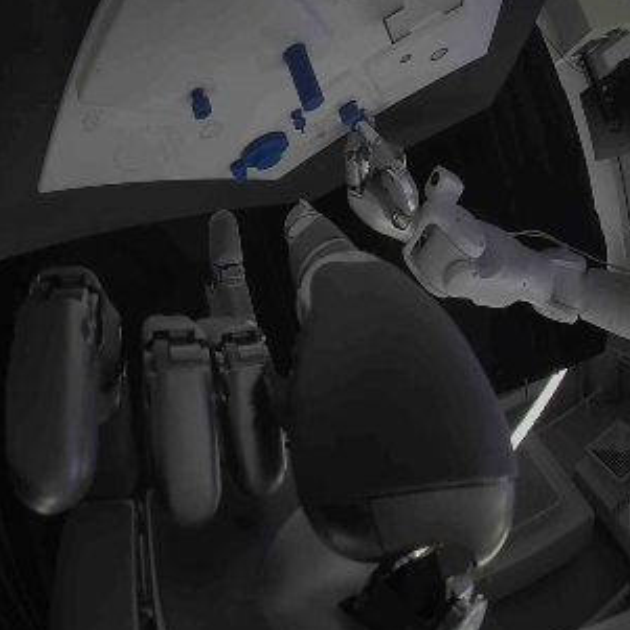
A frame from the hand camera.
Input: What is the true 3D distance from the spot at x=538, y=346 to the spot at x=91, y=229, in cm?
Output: It comes to 162.9cm.
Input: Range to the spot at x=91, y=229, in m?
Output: I'd estimate 0.280m.
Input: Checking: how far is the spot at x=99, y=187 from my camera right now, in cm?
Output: Its depth is about 21.3cm.
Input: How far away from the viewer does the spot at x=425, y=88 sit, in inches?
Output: Looks like 14.0in.
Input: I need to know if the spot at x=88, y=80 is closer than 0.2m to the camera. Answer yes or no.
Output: Yes
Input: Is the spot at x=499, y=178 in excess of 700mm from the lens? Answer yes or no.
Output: Yes
